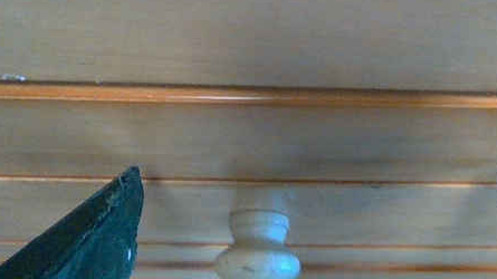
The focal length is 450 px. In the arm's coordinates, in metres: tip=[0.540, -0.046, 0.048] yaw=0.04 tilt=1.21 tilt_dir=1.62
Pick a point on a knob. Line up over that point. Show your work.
Knob: pixel (258, 262)
Where the gripper would land: (317, 178)
Offset right in the picture ≈ -0.014 m
Offset up in the picture ≈ -0.008 m
Picture right, in the arm's axes = (cos(yaw), sin(yaw)) = (cos(0.04), sin(0.04)) = (0.999, 0.040)
Picture up, in the arm's axes = (-sin(yaw), cos(yaw)) = (-0.040, 0.999)
Move = offset right · picture right + offset up · picture up = -0.014 · (0.999, 0.040) + (-0.008) · (-0.040, 0.999) = (-0.014, -0.009) m
Target = tip + move = (0.540, -0.046) + (-0.014, -0.009) = (0.526, -0.055) m
Distance to move = √((-0.014)² + (-0.009)²) = 0.017 m
Lined up already (within 0.02 m)? 0.017 < 0.02, so yes
